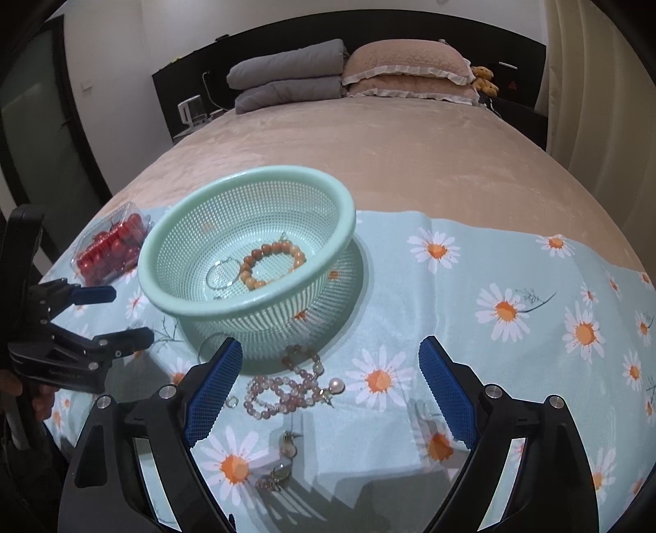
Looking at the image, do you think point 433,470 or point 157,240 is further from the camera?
point 157,240

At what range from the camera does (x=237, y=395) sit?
0.183 m

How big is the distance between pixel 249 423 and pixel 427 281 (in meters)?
0.200

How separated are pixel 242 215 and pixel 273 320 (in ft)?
0.558

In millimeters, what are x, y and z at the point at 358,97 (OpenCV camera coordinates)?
(156, -868, 1024)

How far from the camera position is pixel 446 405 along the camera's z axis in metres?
0.080

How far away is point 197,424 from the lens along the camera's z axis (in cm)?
6.4

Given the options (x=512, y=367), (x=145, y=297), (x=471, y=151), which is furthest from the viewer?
(x=471, y=151)

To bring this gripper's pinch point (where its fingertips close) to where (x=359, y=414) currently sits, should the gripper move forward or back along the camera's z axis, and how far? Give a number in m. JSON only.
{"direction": "forward", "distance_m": 0.035}

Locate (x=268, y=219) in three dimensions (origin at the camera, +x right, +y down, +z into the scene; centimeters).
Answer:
(-7.5, -6.9, 31.4)

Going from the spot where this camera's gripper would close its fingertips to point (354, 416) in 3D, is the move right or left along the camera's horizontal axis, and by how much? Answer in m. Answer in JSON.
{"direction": "right", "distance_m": 0.019}

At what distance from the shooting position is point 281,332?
219 millimetres

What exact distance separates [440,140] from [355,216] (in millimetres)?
458

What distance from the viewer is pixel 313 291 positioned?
210mm

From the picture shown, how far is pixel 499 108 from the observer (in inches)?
35.31

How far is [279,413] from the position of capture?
0.170 metres

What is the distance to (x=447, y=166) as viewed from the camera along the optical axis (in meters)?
0.392

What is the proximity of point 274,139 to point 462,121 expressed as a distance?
59.4 centimetres

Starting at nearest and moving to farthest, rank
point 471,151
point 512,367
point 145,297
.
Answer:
point 512,367 → point 145,297 → point 471,151

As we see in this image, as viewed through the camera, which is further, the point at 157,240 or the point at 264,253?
the point at 264,253

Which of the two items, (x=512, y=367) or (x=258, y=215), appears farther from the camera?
(x=258, y=215)

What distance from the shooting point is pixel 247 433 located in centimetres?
15.8

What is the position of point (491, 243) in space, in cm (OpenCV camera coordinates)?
(19.0, -3.4, 24.6)

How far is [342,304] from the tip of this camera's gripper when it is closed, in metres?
0.101

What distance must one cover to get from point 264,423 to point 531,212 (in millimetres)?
429

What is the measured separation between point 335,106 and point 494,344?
0.990 metres

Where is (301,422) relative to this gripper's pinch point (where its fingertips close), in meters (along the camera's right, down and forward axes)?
(-0.020, 0.075, 0.035)
